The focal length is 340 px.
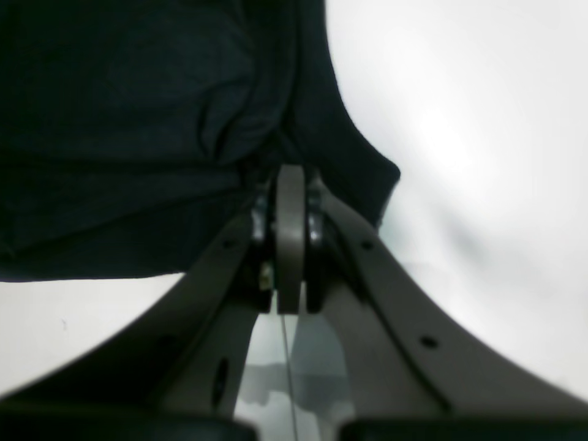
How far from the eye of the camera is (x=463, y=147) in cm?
15.3

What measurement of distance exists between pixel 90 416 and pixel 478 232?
0.160 meters

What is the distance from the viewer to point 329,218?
0.315 feet

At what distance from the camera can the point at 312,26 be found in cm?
16.3

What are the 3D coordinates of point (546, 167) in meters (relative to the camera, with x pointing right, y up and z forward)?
(0.111, 0.023, 0.147)

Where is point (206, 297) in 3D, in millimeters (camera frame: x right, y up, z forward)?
(-18, -16, 69)

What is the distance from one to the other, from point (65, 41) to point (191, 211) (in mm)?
129

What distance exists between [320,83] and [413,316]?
0.434 ft

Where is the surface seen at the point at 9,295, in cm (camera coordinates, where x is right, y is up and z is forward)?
(-19.0, -5.0, 22.4)

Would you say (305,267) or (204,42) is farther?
(204,42)

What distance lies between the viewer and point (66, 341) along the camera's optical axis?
0.215m

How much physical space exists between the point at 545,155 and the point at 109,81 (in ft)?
0.724

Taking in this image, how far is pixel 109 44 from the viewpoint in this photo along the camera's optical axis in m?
0.188

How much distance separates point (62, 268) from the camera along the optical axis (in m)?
0.208

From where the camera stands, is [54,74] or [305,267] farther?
[54,74]

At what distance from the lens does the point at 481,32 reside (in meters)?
0.149

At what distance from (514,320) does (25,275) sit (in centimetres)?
28.2

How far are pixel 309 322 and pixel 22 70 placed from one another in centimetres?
21.9

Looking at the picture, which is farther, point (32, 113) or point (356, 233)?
point (32, 113)

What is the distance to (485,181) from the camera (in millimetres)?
152

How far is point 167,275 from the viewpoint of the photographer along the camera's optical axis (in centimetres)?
19.4
